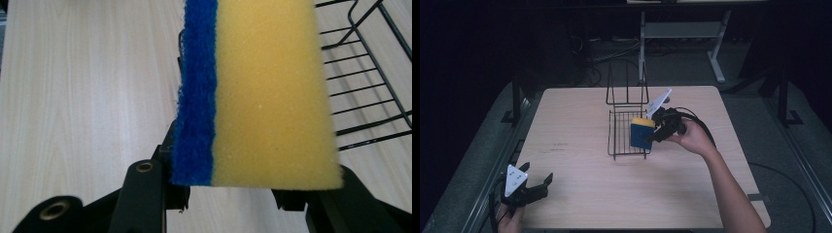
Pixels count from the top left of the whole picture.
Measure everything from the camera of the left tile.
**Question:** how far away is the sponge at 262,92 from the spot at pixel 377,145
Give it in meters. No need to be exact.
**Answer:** Around 0.24 m.

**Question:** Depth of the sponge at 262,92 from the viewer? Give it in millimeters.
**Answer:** Around 60 mm.

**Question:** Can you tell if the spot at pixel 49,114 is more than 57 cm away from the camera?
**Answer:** No.

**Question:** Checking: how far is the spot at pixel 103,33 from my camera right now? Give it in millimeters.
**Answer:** Around 273 mm.

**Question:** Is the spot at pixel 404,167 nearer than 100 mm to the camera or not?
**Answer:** No.

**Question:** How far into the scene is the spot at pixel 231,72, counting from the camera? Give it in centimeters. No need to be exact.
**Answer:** Around 6 cm.

